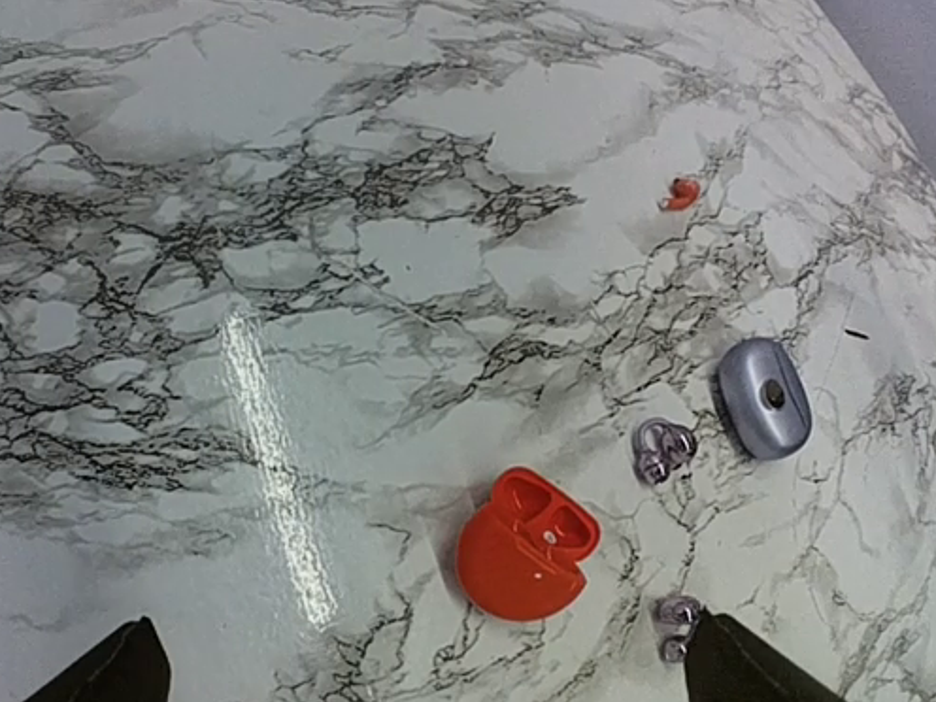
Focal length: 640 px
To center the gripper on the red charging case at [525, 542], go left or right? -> Right!
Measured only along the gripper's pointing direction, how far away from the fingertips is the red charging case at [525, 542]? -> About 9.7 centimeters, forward only.
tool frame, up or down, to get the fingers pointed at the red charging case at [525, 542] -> It's down in the gripper's frame.
